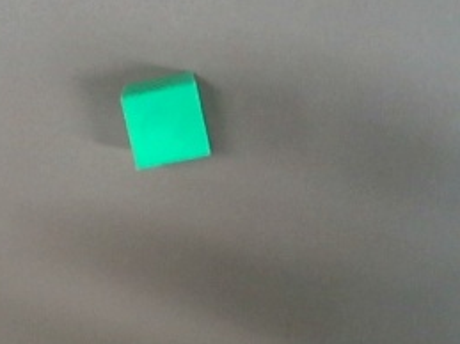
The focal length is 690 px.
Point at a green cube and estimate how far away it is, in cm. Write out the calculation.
Pixel: (164, 116)
Endpoints: (126, 128), (201, 113)
Span in the image = sqrt((201 - 126)^2 + (128 - 113)^2) = 76 px
True span ≈ 3.3 cm
Distance from the camera = focal length * true span / span in the image = 690 * 3.3 / 76 = 30.0 cm
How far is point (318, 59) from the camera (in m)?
0.327
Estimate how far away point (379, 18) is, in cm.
32.1
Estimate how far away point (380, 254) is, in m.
0.349
